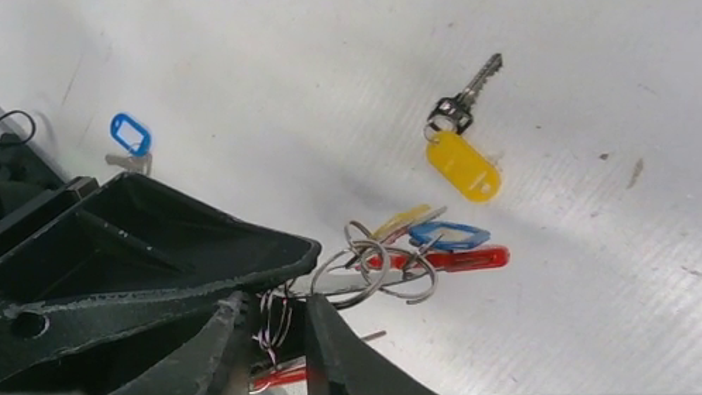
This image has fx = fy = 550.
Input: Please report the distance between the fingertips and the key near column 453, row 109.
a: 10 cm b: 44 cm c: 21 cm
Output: c: 21 cm
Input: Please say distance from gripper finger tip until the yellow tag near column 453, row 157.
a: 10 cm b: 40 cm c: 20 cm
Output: c: 20 cm
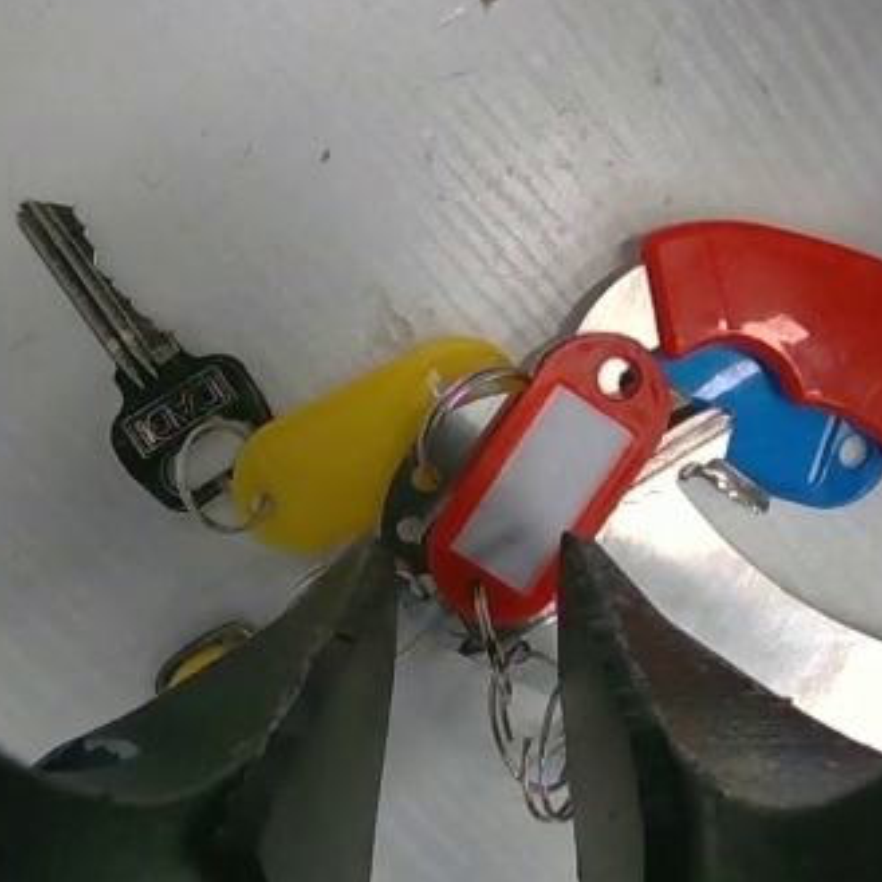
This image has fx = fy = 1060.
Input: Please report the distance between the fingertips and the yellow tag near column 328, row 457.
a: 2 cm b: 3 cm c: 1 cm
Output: b: 3 cm
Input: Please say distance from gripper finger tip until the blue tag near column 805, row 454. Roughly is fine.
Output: 6 cm
